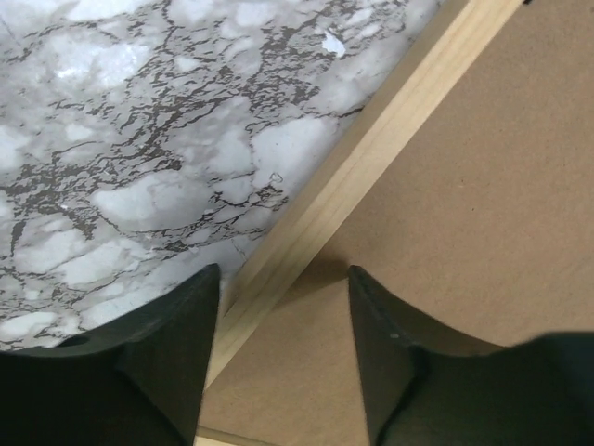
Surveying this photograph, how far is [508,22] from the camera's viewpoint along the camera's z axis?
0.13 m

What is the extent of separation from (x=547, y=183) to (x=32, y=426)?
18.8 cm

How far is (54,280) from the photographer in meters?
0.14

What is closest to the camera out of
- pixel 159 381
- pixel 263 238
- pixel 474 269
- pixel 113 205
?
pixel 159 381

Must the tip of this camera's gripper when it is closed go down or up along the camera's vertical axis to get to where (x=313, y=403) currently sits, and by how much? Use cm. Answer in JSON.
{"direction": "down", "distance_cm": 7.4}

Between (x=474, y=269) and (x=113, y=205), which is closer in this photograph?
(x=113, y=205)

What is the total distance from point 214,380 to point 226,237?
6.9 centimetres

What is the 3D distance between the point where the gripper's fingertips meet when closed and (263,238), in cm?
1.7

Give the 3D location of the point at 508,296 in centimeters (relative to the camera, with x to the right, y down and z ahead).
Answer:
(10.7, 3.6, 18.6)

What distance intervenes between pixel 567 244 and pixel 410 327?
0.14 metres

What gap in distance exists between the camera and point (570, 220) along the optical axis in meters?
0.17

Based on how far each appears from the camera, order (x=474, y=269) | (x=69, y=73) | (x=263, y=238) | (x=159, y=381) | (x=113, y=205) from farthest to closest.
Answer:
(x=474, y=269)
(x=263, y=238)
(x=113, y=205)
(x=69, y=73)
(x=159, y=381)

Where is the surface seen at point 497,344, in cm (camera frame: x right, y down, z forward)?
(10.9, 6.5, 19.9)

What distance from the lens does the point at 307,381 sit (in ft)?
0.59

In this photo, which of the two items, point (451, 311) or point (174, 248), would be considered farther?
point (451, 311)

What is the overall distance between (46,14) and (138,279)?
0.09 metres

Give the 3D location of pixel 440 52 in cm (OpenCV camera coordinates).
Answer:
(4.7, -5.8, 12.0)

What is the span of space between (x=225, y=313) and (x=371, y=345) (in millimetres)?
68

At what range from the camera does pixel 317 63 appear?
0.410 feet

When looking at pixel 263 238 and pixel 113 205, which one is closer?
pixel 113 205

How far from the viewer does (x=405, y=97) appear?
123 millimetres

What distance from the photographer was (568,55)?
13.6cm

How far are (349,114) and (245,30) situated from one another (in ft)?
0.15

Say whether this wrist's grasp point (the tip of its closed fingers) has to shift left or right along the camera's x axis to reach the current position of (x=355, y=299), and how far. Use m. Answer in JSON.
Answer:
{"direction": "right", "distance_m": 0.026}

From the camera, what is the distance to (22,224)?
128 mm

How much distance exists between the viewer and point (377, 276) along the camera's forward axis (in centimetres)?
16.2

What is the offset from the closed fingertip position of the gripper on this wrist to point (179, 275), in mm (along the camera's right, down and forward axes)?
(-43, 1, 2)
